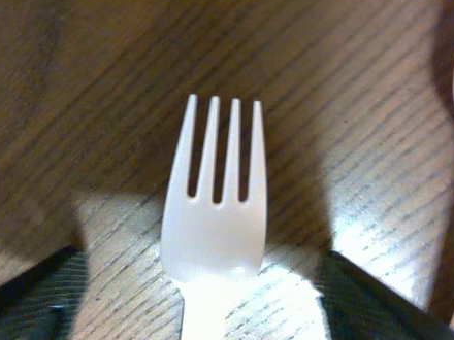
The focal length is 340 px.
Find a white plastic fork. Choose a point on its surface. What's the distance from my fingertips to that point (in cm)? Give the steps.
Where the fingertips would meet: at (199, 275), depth ≈ 9.5 cm
White plastic fork: at (214, 232), depth ≈ 9.0 cm
Ahead = object depth − fingertip depth = 9.0 − 9.5 = -0.5 cm
Right of the fingertips ≈ 0.4 cm
Down from the fingertips ≈ -1.4 cm
Total distance = √(ahead² + right² + down²) = √((-0.5)² + 0.4² + (-1.4)²) = 1.5 cm
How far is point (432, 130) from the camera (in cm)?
8.3
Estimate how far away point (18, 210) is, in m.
0.09
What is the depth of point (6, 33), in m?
0.08
